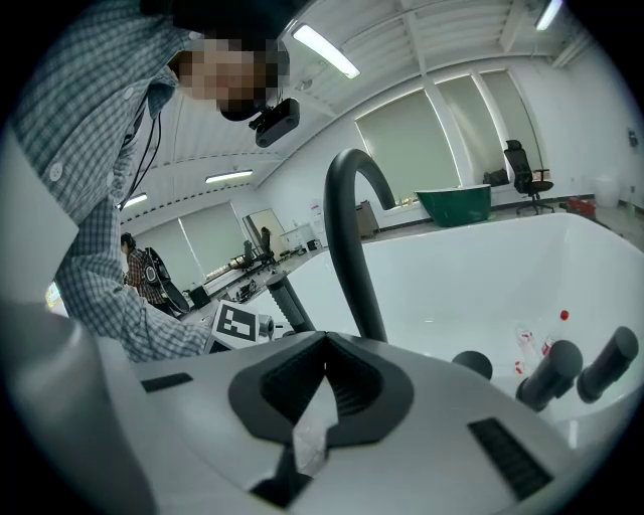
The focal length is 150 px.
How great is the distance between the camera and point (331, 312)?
0.936 m

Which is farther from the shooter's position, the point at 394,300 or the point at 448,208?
the point at 448,208

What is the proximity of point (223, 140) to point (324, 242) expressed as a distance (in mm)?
3395

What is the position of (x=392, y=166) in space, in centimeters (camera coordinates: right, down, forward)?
(145.6, -191.2, 283.1)

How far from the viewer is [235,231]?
15.662ft

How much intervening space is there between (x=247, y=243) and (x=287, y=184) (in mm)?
2269

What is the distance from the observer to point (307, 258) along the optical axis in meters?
3.921

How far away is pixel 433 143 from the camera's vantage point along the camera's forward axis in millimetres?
2179

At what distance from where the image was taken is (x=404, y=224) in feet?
10.246

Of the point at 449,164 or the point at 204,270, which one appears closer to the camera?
the point at 449,164

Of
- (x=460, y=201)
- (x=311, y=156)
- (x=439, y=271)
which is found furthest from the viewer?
(x=311, y=156)

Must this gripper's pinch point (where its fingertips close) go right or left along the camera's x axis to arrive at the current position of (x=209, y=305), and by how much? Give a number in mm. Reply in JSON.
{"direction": "left", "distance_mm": 2939}

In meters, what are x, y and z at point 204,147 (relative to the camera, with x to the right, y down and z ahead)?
(-2.279, -2.037, 2.034)

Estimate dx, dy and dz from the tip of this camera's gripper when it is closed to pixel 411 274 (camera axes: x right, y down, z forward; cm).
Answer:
(46.2, 4.9, 63.1)

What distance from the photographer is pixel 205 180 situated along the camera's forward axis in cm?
261.1

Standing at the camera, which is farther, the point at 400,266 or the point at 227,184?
the point at 227,184

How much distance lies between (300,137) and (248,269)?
4.263 meters

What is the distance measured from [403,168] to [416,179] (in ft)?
1.186

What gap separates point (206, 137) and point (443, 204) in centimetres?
416.0

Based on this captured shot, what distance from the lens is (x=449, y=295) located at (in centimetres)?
62.6

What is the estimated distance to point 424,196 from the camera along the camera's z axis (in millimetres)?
2177

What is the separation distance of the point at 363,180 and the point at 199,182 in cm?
425.1

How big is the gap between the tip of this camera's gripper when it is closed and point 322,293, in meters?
0.875

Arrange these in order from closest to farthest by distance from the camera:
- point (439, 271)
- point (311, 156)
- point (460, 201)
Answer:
1. point (439, 271)
2. point (460, 201)
3. point (311, 156)

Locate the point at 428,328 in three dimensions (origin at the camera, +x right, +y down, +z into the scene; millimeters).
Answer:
(537, 385, 656)

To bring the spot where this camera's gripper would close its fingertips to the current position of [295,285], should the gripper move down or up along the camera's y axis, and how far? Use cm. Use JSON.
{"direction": "down", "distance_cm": 12.4}

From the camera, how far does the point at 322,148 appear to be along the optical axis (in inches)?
131.47
